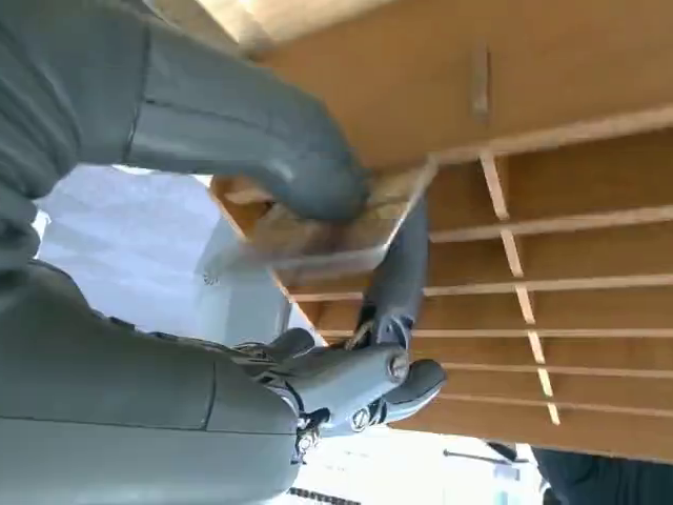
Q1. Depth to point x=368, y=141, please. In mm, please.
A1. Around 143 mm.

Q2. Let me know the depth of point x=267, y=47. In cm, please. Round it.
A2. Somewhere near 19 cm.

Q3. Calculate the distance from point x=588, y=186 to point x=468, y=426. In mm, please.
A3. About 150 mm apart.

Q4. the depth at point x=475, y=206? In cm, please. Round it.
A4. Roughly 14 cm from the viewpoint.

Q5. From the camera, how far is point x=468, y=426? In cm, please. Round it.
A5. I'd say 23 cm.

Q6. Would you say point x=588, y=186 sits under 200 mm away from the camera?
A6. yes

